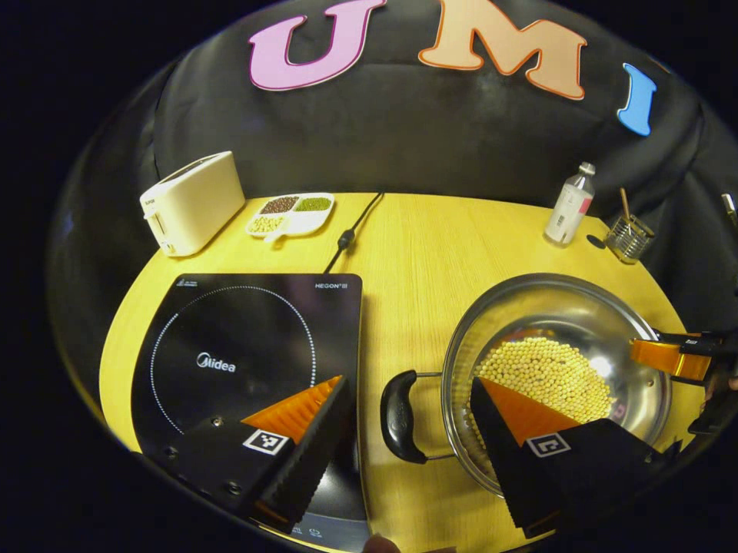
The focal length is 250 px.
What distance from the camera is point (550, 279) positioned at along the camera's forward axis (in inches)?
7.51

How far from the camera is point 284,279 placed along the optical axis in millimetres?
264

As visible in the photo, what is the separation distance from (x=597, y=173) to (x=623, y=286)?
12.82 inches

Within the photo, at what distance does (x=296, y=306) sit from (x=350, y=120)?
1.371ft

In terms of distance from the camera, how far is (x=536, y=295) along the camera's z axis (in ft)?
0.649

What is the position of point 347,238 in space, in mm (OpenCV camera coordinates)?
(-33, -64, 363)

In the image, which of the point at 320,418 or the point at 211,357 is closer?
the point at 320,418

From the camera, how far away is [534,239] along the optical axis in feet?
1.270

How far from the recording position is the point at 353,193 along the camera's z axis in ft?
1.768

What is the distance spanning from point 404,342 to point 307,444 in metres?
0.191

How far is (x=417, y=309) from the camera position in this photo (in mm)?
288

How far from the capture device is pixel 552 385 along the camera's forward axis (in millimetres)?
167

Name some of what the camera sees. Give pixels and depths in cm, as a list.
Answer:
- bench (420, 245): 38.2 cm
- induction cooktop (243, 346): 20.0 cm

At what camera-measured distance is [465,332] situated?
0.543ft

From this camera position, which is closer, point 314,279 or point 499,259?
point 314,279

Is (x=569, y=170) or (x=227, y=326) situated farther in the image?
(x=569, y=170)

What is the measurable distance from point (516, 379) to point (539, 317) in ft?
0.264

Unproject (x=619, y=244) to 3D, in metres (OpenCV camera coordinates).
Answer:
(0.523, -0.083, 0.309)
